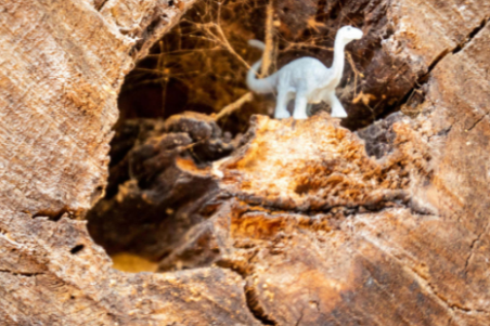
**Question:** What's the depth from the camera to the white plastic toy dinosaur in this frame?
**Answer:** 146 mm

